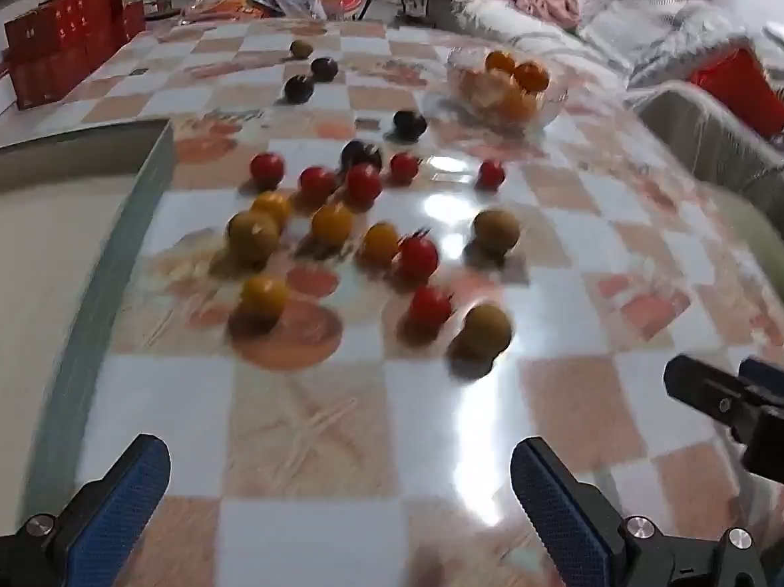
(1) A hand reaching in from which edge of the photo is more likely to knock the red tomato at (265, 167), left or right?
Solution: left
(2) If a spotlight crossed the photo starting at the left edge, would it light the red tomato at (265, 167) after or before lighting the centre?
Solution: before
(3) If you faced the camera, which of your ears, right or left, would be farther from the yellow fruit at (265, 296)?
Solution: left
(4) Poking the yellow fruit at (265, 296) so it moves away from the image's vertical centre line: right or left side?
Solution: right
